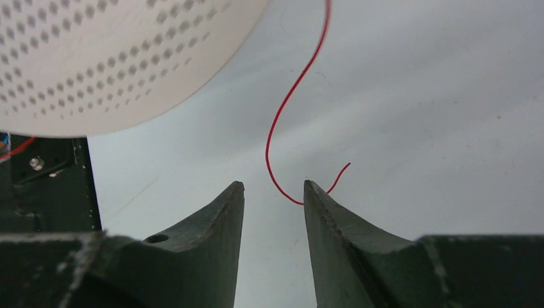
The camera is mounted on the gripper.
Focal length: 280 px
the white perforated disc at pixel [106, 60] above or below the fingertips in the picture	Above.
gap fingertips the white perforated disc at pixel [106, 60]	9 cm.
